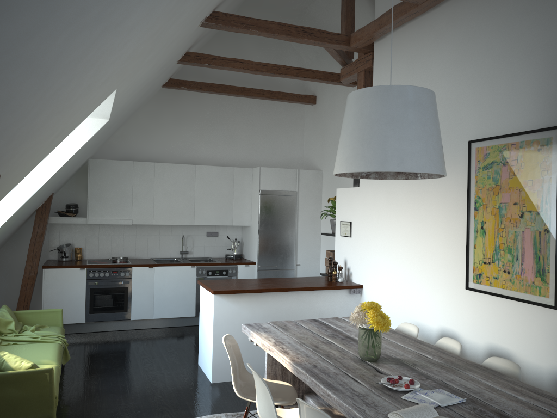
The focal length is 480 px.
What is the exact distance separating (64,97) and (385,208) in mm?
3400

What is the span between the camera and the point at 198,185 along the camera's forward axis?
23.8ft

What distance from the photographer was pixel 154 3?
7.64 ft

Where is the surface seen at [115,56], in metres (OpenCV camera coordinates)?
(-0.87, -0.81, 2.57)

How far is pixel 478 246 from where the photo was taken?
3.71m

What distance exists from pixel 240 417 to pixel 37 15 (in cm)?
350

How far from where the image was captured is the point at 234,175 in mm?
7467

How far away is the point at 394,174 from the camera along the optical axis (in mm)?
3364

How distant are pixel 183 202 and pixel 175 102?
163 centimetres

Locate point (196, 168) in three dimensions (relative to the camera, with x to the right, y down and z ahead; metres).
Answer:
(-1.23, -0.60, 7.25)

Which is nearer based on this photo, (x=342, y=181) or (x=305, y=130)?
(x=342, y=181)

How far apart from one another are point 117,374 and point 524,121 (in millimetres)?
4360

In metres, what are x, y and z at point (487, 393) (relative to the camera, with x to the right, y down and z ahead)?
(1.10, 0.97, 2.54)

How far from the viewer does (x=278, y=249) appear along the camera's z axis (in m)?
7.40

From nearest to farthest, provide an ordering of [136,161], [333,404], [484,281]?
[333,404], [484,281], [136,161]

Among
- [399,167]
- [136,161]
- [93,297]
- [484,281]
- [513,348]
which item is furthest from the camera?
[136,161]

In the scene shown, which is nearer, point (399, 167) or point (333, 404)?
point (333, 404)

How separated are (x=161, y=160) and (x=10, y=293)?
9.32 feet

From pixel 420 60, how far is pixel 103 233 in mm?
5094

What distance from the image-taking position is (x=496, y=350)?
3.56 m

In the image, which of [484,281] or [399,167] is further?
[484,281]

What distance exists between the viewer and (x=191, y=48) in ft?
20.2

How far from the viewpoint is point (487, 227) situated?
11.9 feet
